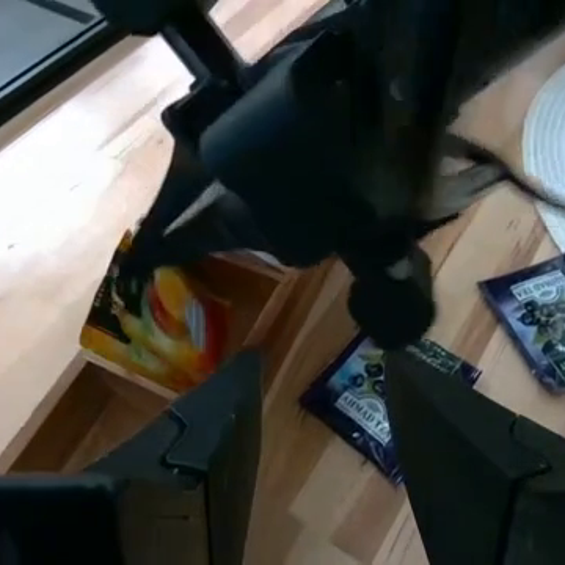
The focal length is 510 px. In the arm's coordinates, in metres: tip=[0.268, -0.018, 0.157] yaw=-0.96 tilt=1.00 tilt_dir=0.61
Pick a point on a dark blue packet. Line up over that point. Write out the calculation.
Dark blue packet: pixel (342, 399)
Spot straight below the gripper: (310, 532)
Gap right in the image ≈ 0.019 m
Gap up in the image ≈ 0.064 m
Image right, in the arm's axes = (cos(yaw), sin(yaw)) = (cos(-0.96), sin(-0.96)) = (0.574, -0.819)
Image up, in the arm's axes = (-sin(yaw), cos(yaw)) = (0.819, 0.574)
Move = gap right · image right + gap up · image up = 0.019 · (0.574, -0.819) + 0.064 · (0.819, 0.574) = (0.063, 0.021) m
New position = tip + move = (0.268, -0.018) + (0.063, 0.021) = (0.331, 0.003) m
Length of the move = √(0.063² + 0.021²) = 0.066 m
Lined up to begin with (within 0.02 m)? 0.066 ≥ 0.02, so no
